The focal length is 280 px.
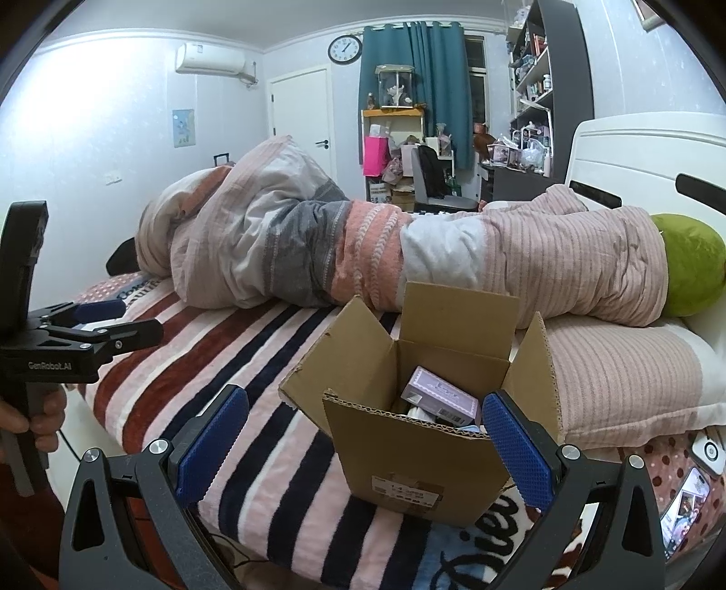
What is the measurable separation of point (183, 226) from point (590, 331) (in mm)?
922

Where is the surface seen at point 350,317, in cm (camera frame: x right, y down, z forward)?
(-1.2, 0.7, 28.2)

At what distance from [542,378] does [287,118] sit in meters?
3.887

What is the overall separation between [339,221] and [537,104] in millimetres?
1660

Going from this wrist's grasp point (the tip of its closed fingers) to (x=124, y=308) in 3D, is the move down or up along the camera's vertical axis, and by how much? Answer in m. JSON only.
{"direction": "up", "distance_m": 0.038}

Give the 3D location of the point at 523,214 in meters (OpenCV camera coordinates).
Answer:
(0.302, -0.179, 0.437)

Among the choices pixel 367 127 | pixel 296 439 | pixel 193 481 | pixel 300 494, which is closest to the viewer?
pixel 193 481

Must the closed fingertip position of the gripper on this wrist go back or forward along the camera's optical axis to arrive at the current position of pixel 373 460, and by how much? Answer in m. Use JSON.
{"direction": "forward", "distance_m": 0.059}

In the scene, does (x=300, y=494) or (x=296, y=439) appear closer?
(x=300, y=494)

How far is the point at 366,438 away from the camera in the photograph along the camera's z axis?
0.568ft

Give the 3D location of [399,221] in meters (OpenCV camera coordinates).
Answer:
(0.069, -0.164, 0.494)

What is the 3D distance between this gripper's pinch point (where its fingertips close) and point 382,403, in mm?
188

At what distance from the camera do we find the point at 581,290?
0.349 m

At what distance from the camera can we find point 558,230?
0.372 metres

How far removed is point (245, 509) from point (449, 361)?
0.970ft

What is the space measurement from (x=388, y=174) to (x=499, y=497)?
2798 millimetres

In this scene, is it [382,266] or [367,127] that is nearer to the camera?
[382,266]

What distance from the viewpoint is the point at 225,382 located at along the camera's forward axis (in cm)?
40.9

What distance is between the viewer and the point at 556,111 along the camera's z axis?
905 millimetres

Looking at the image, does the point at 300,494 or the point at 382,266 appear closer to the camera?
the point at 300,494

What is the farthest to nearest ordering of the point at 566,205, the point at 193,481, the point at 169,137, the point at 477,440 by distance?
the point at 169,137
the point at 566,205
the point at 477,440
the point at 193,481

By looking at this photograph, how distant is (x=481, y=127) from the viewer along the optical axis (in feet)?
7.544

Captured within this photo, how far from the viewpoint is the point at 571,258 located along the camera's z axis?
34.8 centimetres

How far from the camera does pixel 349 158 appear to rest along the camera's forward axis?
9.711 feet

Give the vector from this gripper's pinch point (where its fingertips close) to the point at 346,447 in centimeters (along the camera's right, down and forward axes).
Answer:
(-1.3, 6.6, 6.3)

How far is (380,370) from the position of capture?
0.294 meters

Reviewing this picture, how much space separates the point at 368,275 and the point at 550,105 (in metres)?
1.671
